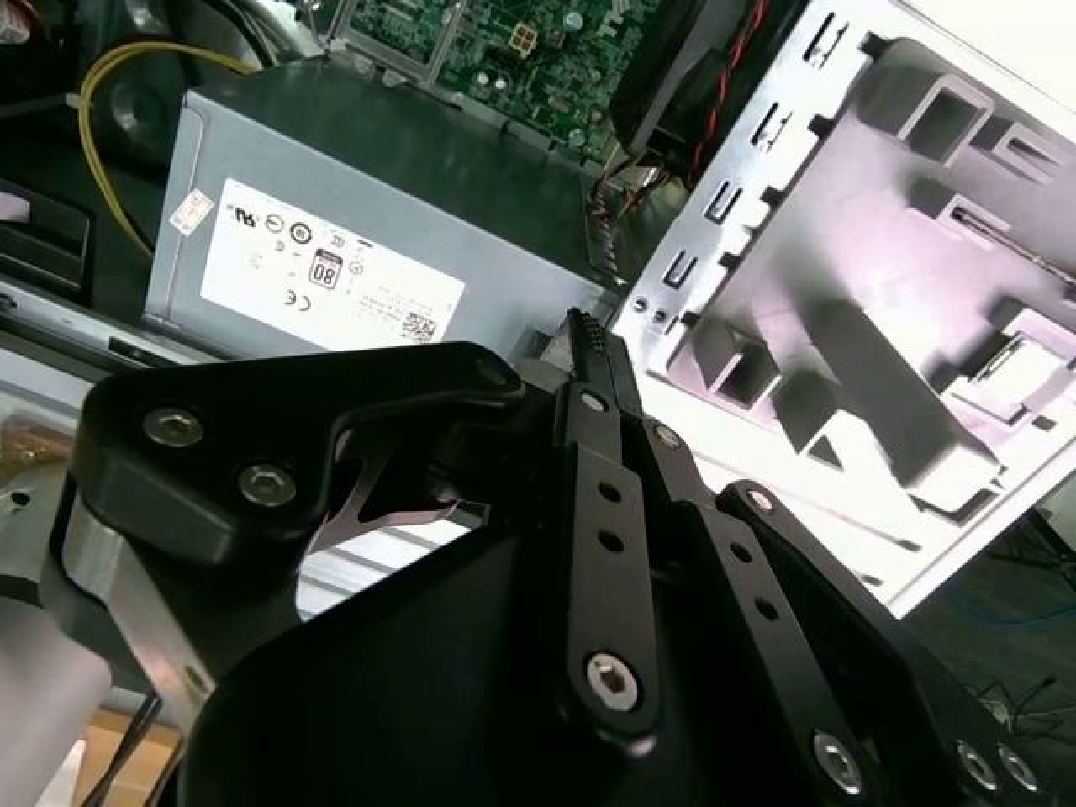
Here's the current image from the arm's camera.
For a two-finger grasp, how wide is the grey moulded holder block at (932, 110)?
Somewhere near 5.0 centimeters.

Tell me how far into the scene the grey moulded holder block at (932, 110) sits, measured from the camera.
I'd estimate 30.1 centimeters.

